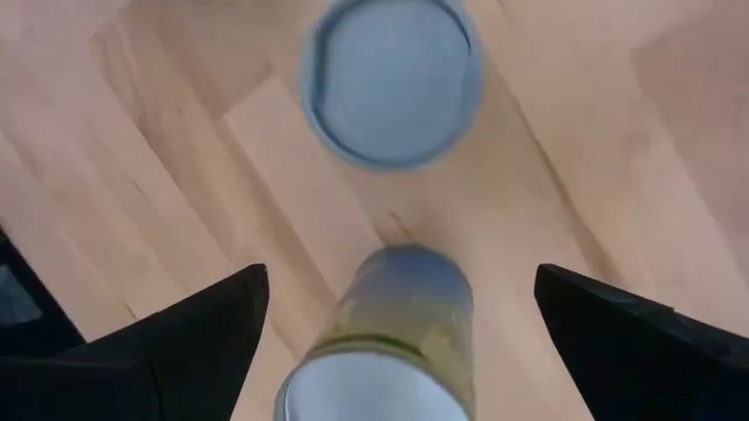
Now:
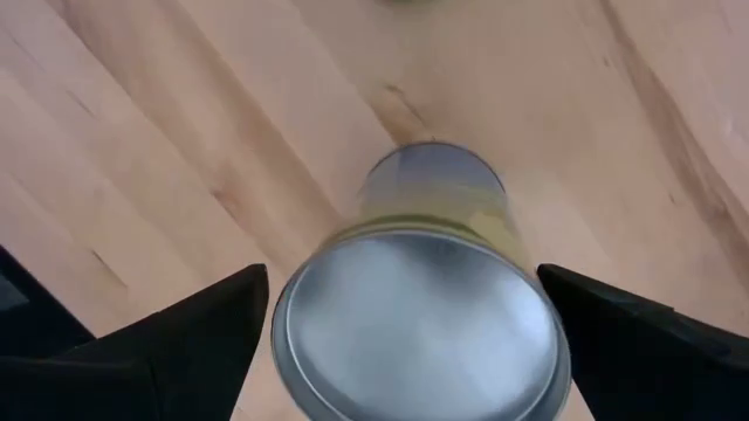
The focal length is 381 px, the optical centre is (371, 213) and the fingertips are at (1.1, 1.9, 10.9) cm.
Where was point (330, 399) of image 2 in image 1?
out of view
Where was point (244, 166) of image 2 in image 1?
[265, 255]
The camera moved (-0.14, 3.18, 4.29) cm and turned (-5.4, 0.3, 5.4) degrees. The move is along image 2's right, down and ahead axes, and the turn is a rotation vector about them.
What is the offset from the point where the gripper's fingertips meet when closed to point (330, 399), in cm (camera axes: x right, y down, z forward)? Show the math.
Same point in image 1: out of view, so can't triangulate
Depth by eye ≈ 10.3 cm
Right of the camera = (x - centre x) * depth / focal length = (330 - 371) * 10.3 / 381 = -1.1 cm
Down from the camera = (y - centre y) * depth / focal length = (399 - 213) * 10.3 / 381 = 5.0 cm
From the fingertips = (right, down, depth) - fingertips = (-1.1, 5.0, 10.3) - (1.1, 1.9, 10.9) = (-2.2, 3.1, -0.6) cm
Is that point where the fingertips would close? no
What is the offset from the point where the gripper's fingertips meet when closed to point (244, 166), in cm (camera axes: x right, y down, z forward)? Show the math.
Same point in image 1: (265, 255)
Lens distortion: small
Without the rotation = (265, 255) rotated by (5.4, -0.3, -5.4) degrees = (266, 229)
Disparity in y = 229 - 166 = 63 px
Pixels from centre = 229 - 213 = 16 px
Depth = (focal length * move down - pixels from centre * move ahead) / disparity = (381 * 3.18 - 16 * 4.29) / 63 = (1211.58 - 68.64) / 63 = 1142.94 / 63 = 18.1 cm
Right of the camera = (x - centre x) * depth / focal length = (244 - 371) * 18.1 / 381 = -6.0 cm
Down from the camera = (y - centre y) * depth / focal length = (166 - 213) * 18.1 / 381 = -2.2 cm
From the fingertips = (right, down, depth) - fingertips = (-6.0, -2.2, 18.1) - (1.1, 1.9, 10.9) = (-7.1, -4.1, 7.2) cm
Is that point where the fingertips would close? no
